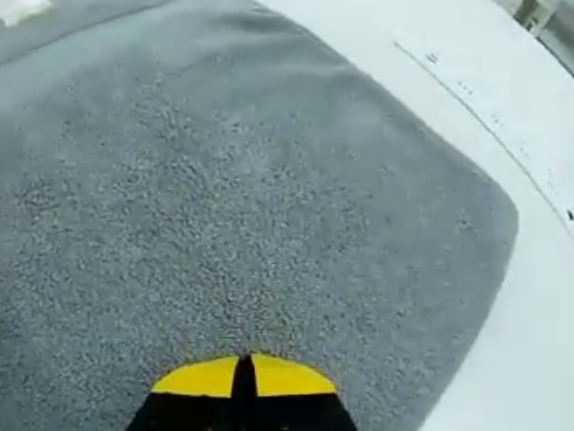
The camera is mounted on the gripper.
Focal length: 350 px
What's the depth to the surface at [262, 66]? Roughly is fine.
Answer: 8 in
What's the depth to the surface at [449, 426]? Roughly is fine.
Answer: 5 in
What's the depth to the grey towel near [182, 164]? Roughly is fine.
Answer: 6 in
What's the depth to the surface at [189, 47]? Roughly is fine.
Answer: 8 in
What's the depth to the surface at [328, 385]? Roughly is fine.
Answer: 4 in
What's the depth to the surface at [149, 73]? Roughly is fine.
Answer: 7 in
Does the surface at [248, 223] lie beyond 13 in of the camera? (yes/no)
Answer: no
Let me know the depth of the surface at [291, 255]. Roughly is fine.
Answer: 6 in
